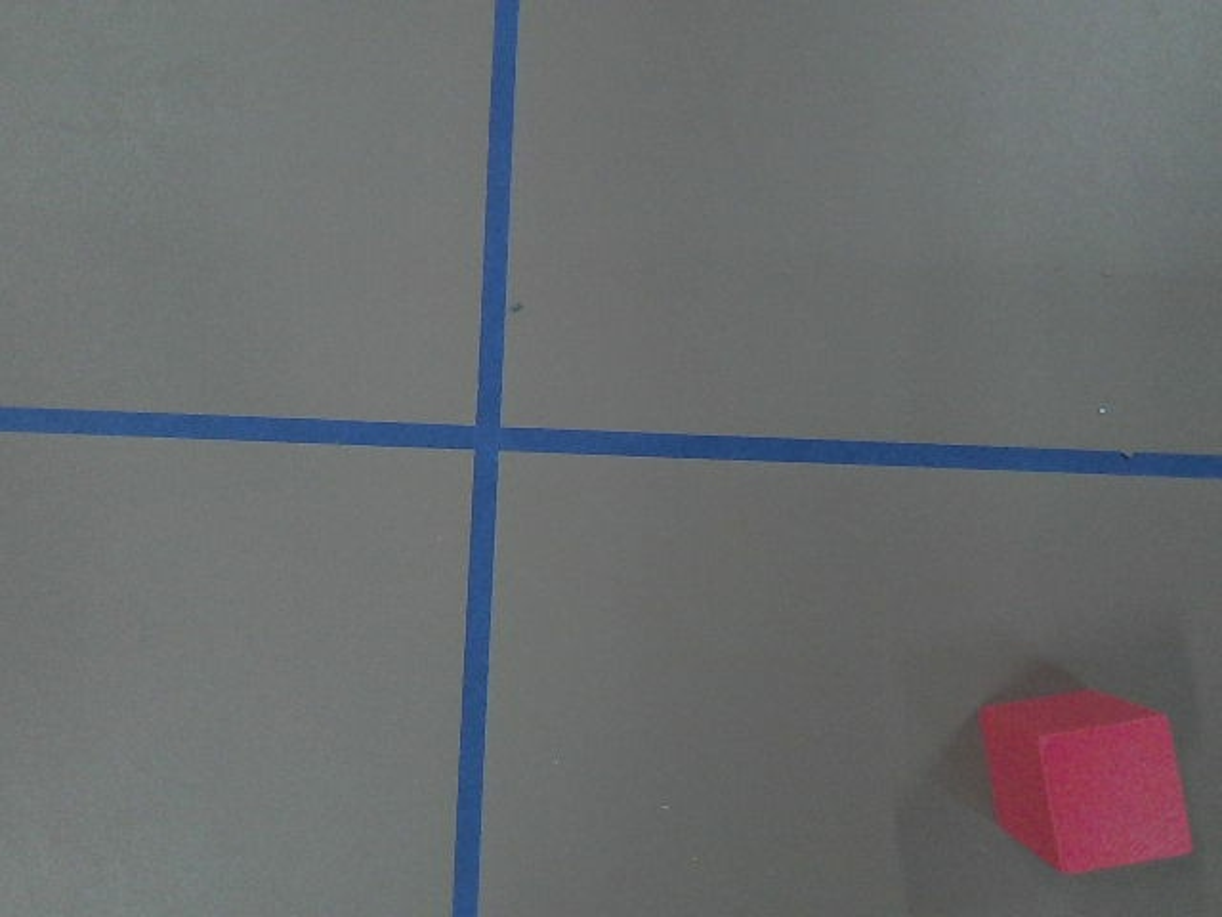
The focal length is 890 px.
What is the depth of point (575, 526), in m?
0.366
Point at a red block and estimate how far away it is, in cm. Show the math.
Pixel: (1083, 768)
Endpoints: (994, 795), (1177, 765)
Span in the image = sqrt((1177 - 994)^2 + (795 - 765)^2) = 185 px
Real span ≈ 6.9 cm
Distance = focal length * real span / span in the image = 890 * 6.9 / 185 = 33.2 cm
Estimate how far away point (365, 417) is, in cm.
36.6
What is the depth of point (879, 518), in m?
0.369
